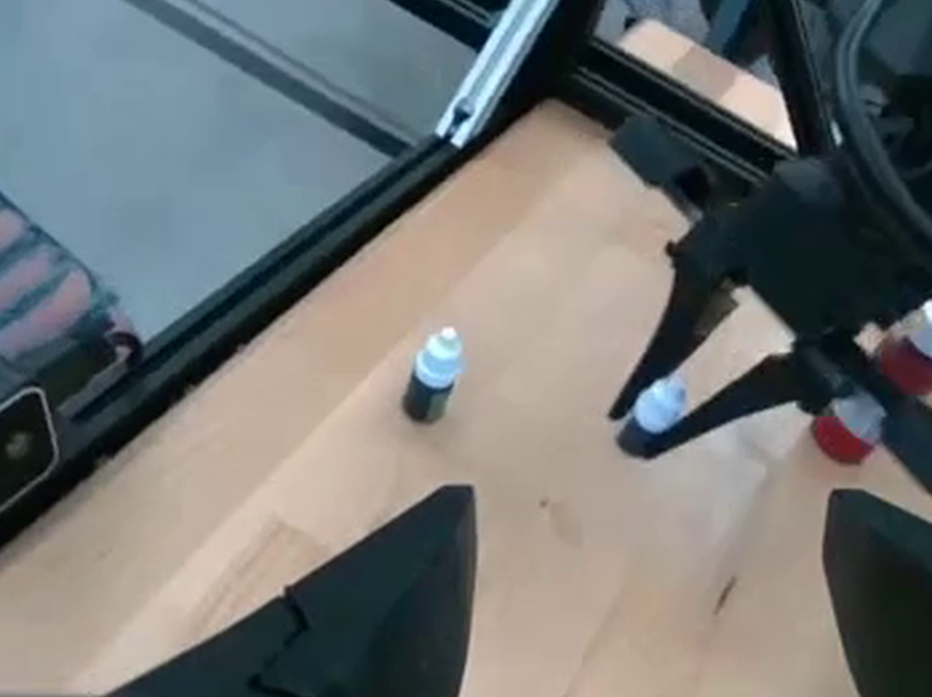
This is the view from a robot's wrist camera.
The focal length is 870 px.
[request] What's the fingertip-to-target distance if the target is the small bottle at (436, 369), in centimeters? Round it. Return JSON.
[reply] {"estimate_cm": 26}
